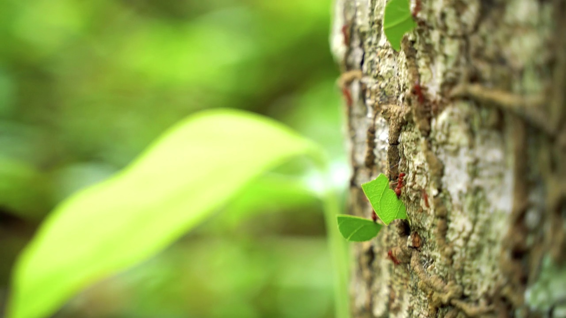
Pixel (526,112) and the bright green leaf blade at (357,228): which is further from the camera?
bright green leaf blade at (357,228)
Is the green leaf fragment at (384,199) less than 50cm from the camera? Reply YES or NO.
YES
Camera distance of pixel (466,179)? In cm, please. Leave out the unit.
19.5
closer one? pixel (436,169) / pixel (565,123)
pixel (565,123)
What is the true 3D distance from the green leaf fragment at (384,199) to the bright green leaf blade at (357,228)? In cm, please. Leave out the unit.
1.4
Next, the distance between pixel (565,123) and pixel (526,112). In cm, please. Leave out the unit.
1.0
